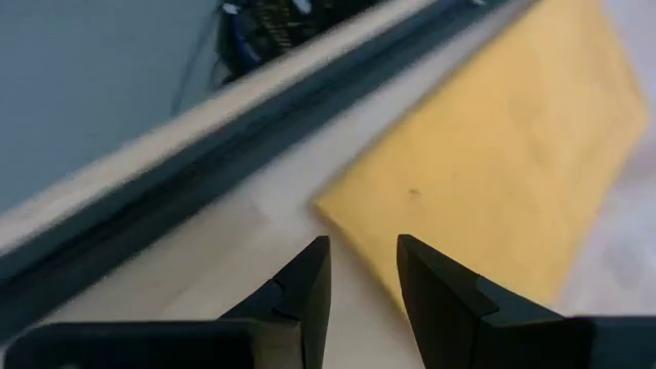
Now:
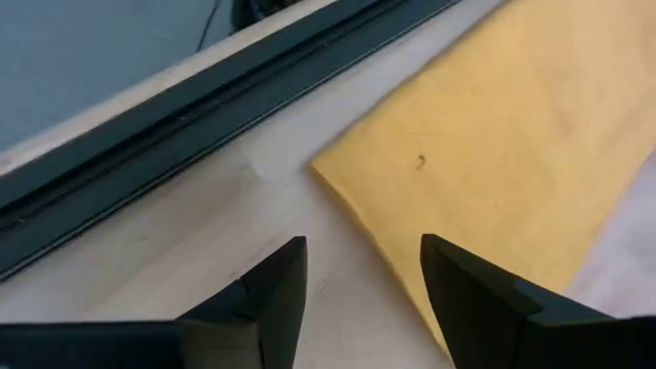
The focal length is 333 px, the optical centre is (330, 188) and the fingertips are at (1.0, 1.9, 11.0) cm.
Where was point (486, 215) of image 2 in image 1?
[474, 239]
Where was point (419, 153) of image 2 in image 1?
[410, 187]
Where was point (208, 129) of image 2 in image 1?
[216, 178]
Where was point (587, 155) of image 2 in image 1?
[561, 179]
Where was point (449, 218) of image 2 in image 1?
[442, 242]
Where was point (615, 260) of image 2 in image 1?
[594, 273]
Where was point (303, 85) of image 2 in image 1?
[302, 132]
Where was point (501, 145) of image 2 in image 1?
[484, 175]
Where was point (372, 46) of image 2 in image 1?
[365, 92]
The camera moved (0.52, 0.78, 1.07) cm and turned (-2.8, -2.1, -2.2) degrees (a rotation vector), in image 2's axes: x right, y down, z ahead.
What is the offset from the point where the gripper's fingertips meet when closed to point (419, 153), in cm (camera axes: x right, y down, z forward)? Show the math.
In image 1: (410, 187)
Lens distortion: small
Corrected for the turn = (410, 187) rotated by (2.8, 2.1, 2.2) degrees = (423, 174)
Parallax in y = 174 − 153 = 21 px
Pixels from centre = 174 − 188 = -14 px
Depth = (focal length × move down − pixels from centre × move ahead) / parallax = (333 × 0.78 − (-14) × 1.07) / 21 = (259.74 − (-14.98)) / 21 = 274.72 / 21 = 13.1 cm
Right of the camera = (x − centre x) × depth / focal length = (419 − 330) × 13.1 / 333 = 3.5 cm
Down from the camera = (y − centre y) × depth / focal length = (153 − 188) × 13.1 / 333 = -1.4 cm
From the fingertips = (right, down, depth) − fingertips = (3.5, -1.4, 13.1) − (1.0, 1.9, 11.0) = (2.5, -3.3, 2.1) cm
If I closed now, would that point be between the fingertips? no
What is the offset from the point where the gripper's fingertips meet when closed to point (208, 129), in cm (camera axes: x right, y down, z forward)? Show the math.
In image 1: (216, 178)
Lens distortion: small
Corrected for the turn = (216, 178) rotated by (2.8, 2.1, 2.2) degrees = (230, 158)
Parallax in y = 158 − 129 = 29 px
Pixels from centre = 158 − 188 = -30 px
Depth = (focal length × move down − pixels from centre × move ahead) / parallax = (333 × 0.78 − (-30) × 1.07) / 29 = (259.74 − (-32.1)) / 29 = 291.84 / 29 = 10.1 cm
Right of the camera = (x − centre x) × depth / focal length = (208 − 330) × 10.1 / 333 = -3.7 cm
Down from the camera = (y − centre y) × depth / focal length = (129 − 188) × 10.1 / 333 = -1.8 cm
From the fingertips = (right, down, depth) − fingertips = (-3.7, -1.8, 10.1) − (1.0, 1.9, 11.0) = (-4.7, -3.7, -0.9) cm
If I closed now, would that point be between the fingertips? no
